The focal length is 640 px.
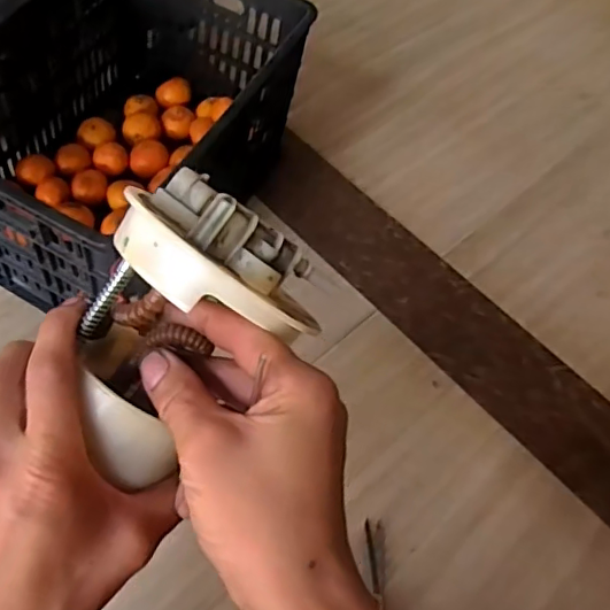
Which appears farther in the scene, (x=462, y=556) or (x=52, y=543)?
(x=462, y=556)

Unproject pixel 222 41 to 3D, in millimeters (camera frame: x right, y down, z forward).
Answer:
(-129, -411, 959)

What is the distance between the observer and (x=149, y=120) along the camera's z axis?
3.196 feet

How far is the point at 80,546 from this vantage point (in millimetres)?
276

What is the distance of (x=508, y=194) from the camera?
44.36 inches

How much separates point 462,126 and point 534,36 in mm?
320

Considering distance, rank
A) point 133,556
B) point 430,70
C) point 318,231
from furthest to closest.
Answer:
point 430,70
point 318,231
point 133,556

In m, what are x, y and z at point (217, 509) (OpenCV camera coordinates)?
(-0.036, 0.080, 0.256)

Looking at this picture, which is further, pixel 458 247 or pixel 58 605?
pixel 458 247

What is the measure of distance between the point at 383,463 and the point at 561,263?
45.5 centimetres

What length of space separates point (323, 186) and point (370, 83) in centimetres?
28.2

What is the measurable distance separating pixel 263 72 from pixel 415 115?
482mm

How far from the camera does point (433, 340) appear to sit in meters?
0.967

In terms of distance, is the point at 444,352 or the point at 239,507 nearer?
the point at 239,507

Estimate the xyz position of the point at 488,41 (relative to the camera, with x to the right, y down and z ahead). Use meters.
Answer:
(0.366, -0.536, 1.323)

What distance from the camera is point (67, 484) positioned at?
0.886ft

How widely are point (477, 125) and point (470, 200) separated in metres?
0.185

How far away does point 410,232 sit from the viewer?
41.11 inches

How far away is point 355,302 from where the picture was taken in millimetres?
961

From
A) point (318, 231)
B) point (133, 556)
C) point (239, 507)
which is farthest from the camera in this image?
point (318, 231)

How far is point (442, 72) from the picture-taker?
4.148 feet

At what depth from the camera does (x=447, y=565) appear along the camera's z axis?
2.643ft

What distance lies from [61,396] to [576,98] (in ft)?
4.113
